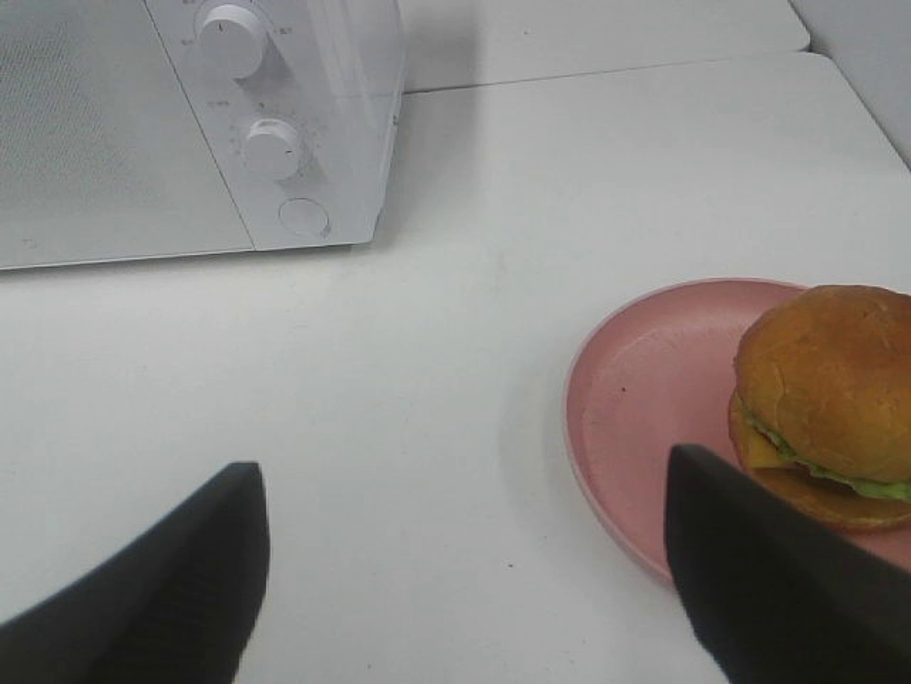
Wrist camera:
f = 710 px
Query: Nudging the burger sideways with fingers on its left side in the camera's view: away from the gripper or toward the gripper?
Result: Away from the gripper.
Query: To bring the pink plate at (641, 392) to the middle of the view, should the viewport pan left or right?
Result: Right.
